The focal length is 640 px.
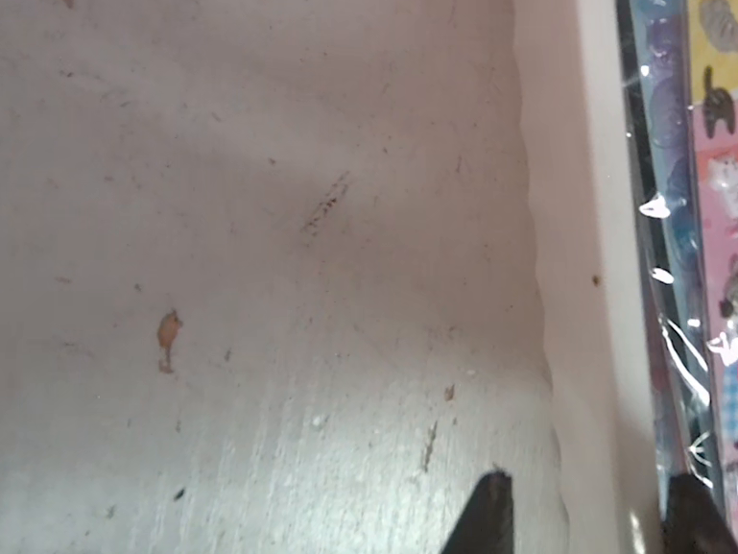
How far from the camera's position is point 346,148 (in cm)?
14.0

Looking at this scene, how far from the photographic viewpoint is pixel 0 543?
146 mm

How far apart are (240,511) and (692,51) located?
0.402ft

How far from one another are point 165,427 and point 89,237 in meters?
0.036

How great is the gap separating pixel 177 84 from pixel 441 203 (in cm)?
5.5

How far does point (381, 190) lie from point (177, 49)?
0.045 m

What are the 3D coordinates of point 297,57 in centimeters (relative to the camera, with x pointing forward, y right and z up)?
(13.6, -1.4, 4.2)

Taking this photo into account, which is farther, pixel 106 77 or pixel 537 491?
pixel 537 491

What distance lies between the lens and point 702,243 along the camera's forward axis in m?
0.113

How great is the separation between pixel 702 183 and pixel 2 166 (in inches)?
4.89

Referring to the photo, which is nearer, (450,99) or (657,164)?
(657,164)

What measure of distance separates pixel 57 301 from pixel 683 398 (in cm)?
11.7

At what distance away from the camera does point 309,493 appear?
152 millimetres

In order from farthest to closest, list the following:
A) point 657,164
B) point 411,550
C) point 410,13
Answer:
1. point 411,550
2. point 410,13
3. point 657,164

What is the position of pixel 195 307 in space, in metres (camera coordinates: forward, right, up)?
(0.143, -0.030, -0.004)

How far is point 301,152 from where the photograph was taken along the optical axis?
0.457 feet

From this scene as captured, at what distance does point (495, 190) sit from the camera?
14.5 centimetres

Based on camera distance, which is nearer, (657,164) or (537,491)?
(657,164)

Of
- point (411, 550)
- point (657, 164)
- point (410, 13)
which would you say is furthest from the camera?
point (411, 550)

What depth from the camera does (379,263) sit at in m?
0.145

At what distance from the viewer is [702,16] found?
10.5cm

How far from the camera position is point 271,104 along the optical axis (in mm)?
137

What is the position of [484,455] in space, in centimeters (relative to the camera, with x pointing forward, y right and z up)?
(15.6, 2.7, -3.8)
